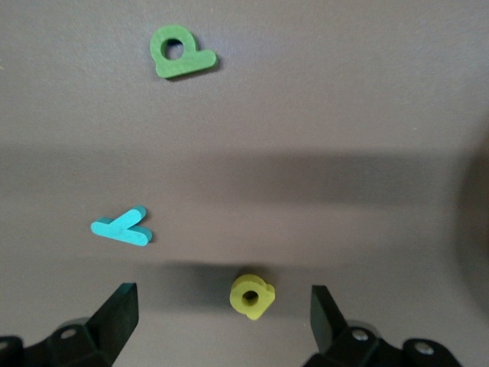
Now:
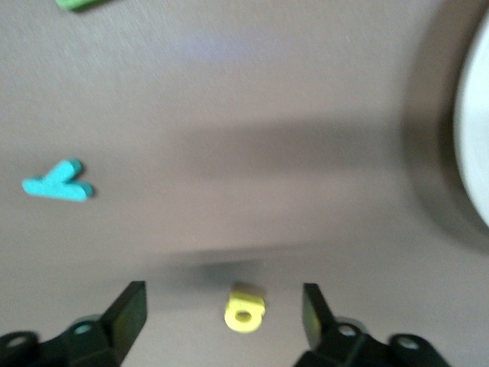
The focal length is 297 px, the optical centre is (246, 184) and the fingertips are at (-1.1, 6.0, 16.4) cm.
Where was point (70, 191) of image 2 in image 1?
[132, 235]
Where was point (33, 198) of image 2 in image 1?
[98, 238]
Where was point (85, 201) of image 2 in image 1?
[145, 245]
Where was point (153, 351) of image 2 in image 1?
out of view
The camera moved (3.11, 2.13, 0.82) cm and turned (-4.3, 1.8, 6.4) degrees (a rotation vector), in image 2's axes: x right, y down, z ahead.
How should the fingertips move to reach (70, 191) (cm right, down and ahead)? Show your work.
Match in image 1: (132, 235)
Lens distortion: small
With the camera's turn undone = (132, 235) rotated by (4.3, -1.8, -6.4) degrees = (128, 226)
Disparity in x = 128 - 70 = 58 px
Pixels from centre = 128 - 246 = -118 px
Depth = (focal length * move right - pixels from centre * move ahead) / disparity = (297 * 3.11 - (-118) * 0.82) / 58 = (923.67 - (-96.76)) / 58 = 1020.43 / 58 = 17.6 cm
Right of the camera = (x - centre x) * depth / focal length = (70 - 246) * 17.6 / 297 = -10.4 cm
Down from the camera = (y - centre y) * depth / focal length = (191 - 184) * 17.6 / 297 = 0.4 cm
From the fingertips = (right, down, depth) - fingertips = (-10.4, 0.4, 17.6) - (-1.1, 6.0, 16.4) = (-9.3, -5.6, 1.2) cm
Between the fingers? no
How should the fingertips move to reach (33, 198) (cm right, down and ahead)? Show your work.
Match in image 1: (98, 238)
Lens distortion: small
With the camera's turn undone = (98, 238) rotated by (4.3, -1.8, -6.4) degrees = (94, 233)
Disparity in x = 94 - 33 = 61 px
Pixels from centre = 94 - 246 = -152 px
Depth = (focal length * move right - pixels from centre * move ahead) / disparity = (297 * 3.11 - (-152) * 0.82) / 61 = (923.67 - (-124.64)) / 61 = 1048.31 / 61 = 17.2 cm
Right of the camera ≈ -12.5 cm
Down from the camera ≈ 0.8 cm
From the fingertips = (right, down, depth) - fingertips = (-12.5, 0.8, 17.2) - (-1.1, 6.0, 16.4) = (-11.4, -5.2, 0.8) cm
Between the fingers? no
